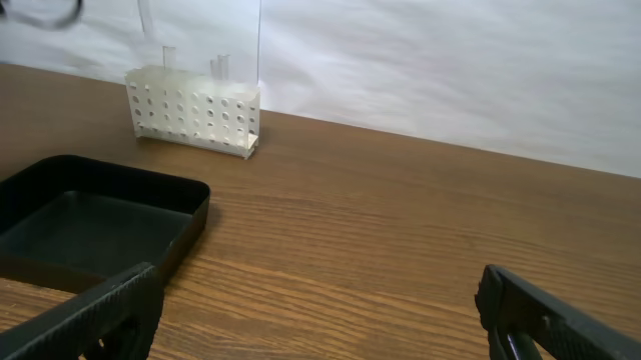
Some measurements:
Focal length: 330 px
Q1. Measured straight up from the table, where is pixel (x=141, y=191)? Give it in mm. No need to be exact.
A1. Around 21 millimetres.

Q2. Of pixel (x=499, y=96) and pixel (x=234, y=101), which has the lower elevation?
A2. Pixel (x=234, y=101).

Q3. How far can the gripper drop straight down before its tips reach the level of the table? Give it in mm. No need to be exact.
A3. Around 172 millimetres.

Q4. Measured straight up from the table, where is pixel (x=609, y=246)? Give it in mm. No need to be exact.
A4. Around 0 millimetres.

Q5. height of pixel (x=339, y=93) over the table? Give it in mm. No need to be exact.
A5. Around 60 millimetres.

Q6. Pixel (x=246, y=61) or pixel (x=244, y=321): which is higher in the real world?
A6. Pixel (x=246, y=61).

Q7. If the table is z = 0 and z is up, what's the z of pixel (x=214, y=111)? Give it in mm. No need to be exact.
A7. Around 63 millimetres.

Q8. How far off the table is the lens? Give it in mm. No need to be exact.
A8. Around 252 millimetres.

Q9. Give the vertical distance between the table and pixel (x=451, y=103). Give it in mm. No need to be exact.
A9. Around 78 millimetres.

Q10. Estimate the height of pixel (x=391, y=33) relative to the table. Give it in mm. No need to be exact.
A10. Around 174 millimetres.

